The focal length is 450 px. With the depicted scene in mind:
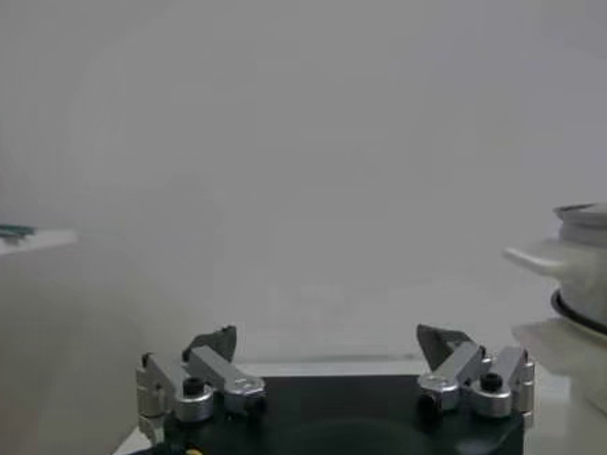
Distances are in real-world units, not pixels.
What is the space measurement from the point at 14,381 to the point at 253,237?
1.443 ft

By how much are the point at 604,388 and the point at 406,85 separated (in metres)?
0.473

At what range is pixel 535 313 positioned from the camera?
2.086 feet

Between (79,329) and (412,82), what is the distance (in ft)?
2.014

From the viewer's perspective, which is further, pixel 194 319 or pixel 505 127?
pixel 194 319

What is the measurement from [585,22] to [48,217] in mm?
817

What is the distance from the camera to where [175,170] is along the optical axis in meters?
0.663

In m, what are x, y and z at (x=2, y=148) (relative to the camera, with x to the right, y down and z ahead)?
(-0.459, -0.120, 0.679)

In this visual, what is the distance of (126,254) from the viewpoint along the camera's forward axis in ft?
2.209

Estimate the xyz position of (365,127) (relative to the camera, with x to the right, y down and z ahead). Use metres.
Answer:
(0.089, -0.142, 0.640)

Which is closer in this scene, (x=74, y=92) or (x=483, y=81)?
(x=483, y=81)

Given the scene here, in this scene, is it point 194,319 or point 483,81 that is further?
point 194,319

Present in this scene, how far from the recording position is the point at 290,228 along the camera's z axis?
0.656 meters

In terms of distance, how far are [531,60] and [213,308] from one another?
0.571 m

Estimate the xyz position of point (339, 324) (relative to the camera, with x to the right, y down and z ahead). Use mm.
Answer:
(53, 142, 658)

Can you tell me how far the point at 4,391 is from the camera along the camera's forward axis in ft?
2.275

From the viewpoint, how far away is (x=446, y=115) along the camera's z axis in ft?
2.069

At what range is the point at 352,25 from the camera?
0.634 m

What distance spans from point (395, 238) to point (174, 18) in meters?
0.454

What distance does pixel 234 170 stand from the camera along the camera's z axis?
2.156 ft

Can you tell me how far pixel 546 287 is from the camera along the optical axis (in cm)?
63.2
